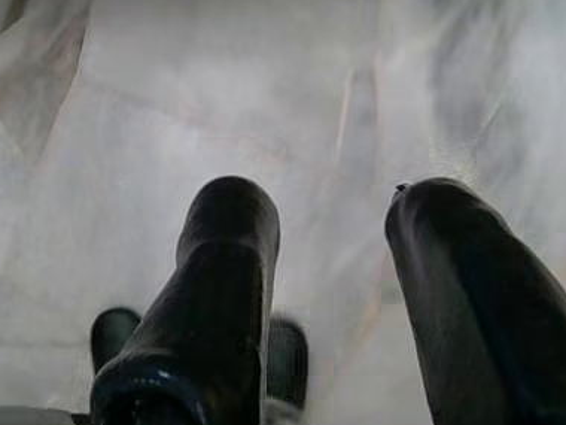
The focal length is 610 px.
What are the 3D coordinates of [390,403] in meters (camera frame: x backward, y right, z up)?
(-0.649, 0.109, -0.195)

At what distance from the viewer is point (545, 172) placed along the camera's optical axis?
2.102 feet

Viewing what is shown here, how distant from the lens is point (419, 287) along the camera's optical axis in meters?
0.093

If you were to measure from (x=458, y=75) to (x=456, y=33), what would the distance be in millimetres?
46

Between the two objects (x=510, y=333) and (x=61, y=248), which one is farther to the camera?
(x=61, y=248)

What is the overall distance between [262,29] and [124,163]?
0.221m

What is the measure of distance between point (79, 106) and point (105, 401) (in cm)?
67.7

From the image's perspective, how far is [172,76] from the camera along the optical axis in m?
0.677

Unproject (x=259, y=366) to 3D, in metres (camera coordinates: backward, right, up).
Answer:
(-0.071, -0.003, -0.017)

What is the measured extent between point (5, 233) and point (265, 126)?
33.1 cm

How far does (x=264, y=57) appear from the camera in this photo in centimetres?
66.8

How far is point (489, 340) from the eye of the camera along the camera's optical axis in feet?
0.224

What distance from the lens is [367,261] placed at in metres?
0.653

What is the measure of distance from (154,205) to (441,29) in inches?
14.62

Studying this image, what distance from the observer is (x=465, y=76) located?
2.125 ft

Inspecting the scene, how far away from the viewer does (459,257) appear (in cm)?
7.9

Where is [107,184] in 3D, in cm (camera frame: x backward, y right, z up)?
(-67.9, -20.1, 3.2)

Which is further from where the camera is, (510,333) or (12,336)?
(12,336)

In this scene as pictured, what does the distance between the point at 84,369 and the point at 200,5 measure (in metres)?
0.436

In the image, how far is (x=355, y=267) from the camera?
65.4 cm
